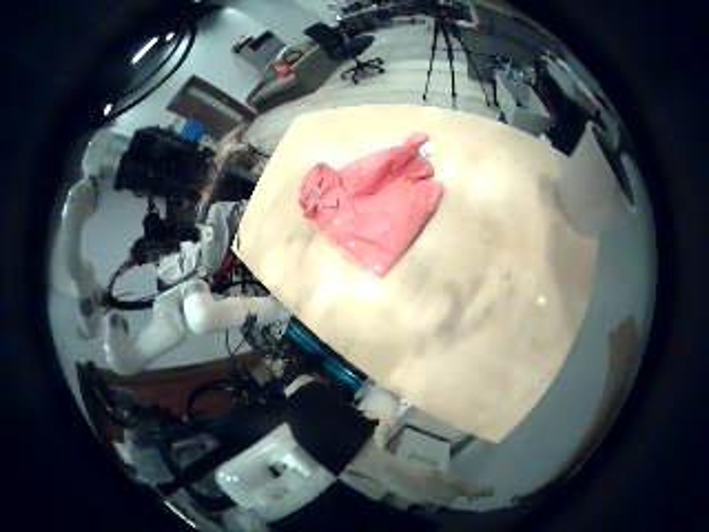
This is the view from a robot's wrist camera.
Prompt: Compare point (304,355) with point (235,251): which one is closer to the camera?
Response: Between point (304,355) and point (235,251), the one that comes first in depth is point (304,355).

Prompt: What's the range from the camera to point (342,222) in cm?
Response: The estimated depth of point (342,222) from the camera is 38.6 centimeters.

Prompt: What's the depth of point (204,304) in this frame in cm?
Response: The depth of point (204,304) is 33.2 centimeters.

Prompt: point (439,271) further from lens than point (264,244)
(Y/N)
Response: N.

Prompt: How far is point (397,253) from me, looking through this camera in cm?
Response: The depth of point (397,253) is 34.3 centimeters.

